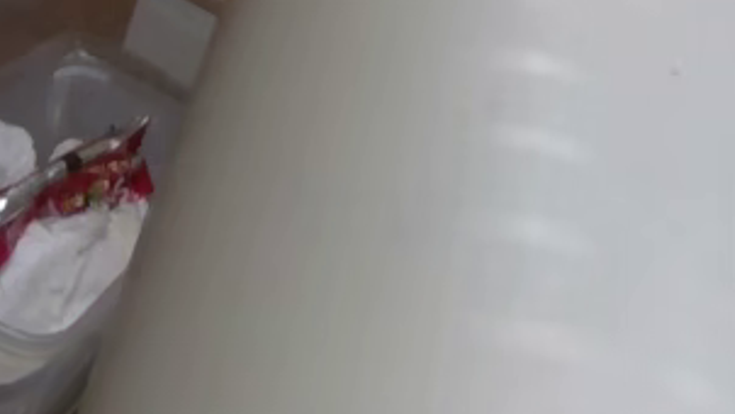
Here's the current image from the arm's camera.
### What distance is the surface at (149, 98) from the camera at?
61.1 centimeters

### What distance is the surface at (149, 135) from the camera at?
58.9 centimeters

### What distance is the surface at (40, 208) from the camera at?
46.3 centimeters

